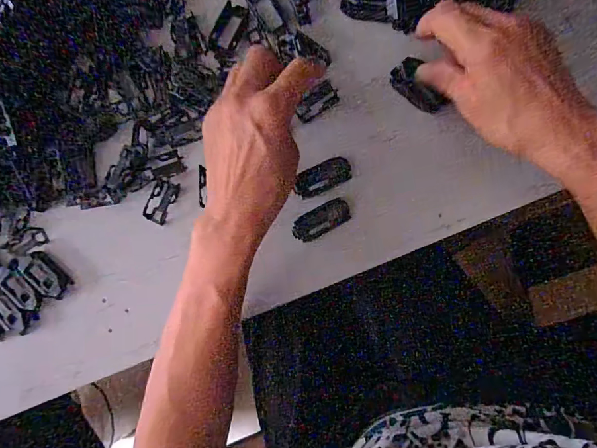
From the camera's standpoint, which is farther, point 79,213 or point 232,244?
point 79,213

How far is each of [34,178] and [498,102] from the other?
38.4 centimetres

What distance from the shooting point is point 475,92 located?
257mm

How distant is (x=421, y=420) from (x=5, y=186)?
44.8cm

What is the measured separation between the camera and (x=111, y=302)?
35.5cm

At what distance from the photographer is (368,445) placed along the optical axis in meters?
0.380

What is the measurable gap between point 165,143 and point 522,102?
0.935ft

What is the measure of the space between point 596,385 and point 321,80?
1.232 ft

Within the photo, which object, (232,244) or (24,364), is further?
(24,364)

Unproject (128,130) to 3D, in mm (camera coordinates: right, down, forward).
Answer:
(-152, -85, 352)

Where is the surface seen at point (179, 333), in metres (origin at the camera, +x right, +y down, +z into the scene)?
(-0.083, 0.077, 0.269)

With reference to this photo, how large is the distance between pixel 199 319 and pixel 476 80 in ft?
0.815

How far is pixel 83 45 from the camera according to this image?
35.4 centimetres

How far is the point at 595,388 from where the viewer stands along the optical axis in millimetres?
343

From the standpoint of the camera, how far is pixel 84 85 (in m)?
0.354

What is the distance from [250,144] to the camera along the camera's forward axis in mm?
249

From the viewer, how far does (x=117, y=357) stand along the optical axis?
1.146ft

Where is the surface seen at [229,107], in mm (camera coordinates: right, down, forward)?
(-44, -75, 248)

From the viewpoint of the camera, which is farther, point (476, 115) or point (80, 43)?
point (80, 43)

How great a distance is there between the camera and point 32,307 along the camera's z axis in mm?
353

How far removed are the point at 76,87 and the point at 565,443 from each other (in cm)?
48.4
